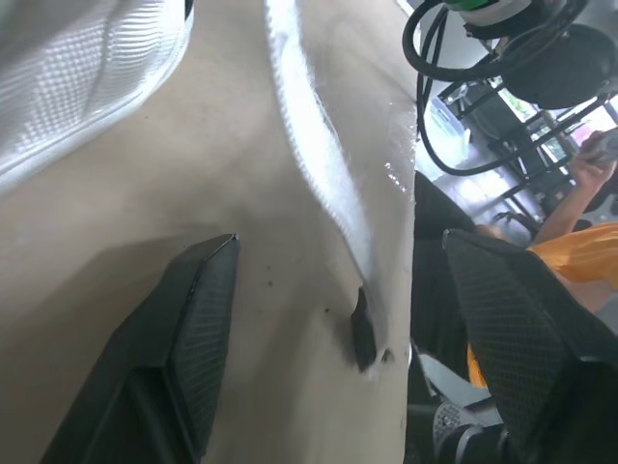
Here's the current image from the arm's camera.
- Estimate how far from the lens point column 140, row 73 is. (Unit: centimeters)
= 10.8
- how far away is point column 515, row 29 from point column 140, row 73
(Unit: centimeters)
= 21.5
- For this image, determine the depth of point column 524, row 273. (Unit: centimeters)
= 7.1
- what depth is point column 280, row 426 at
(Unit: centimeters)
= 9.0
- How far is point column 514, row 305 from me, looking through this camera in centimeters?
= 7.0
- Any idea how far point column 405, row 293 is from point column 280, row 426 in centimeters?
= 8.3
